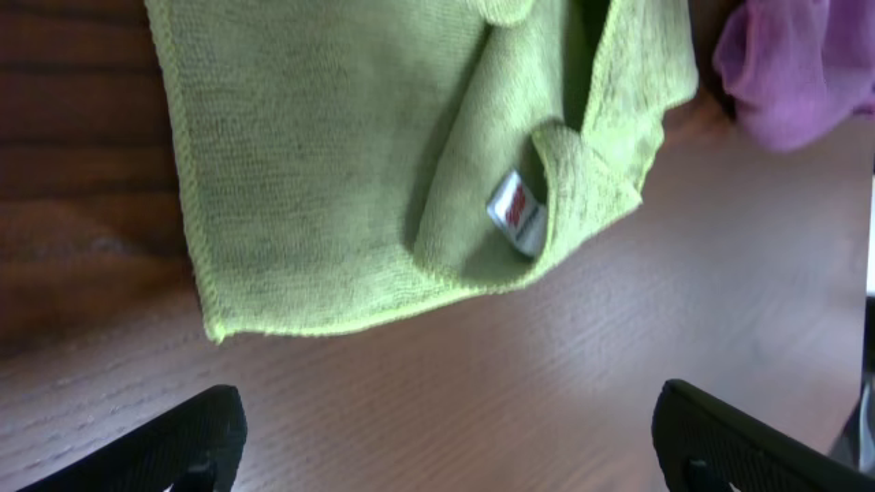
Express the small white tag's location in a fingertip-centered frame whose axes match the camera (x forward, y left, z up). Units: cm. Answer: 6.9, -2.9, 4.6
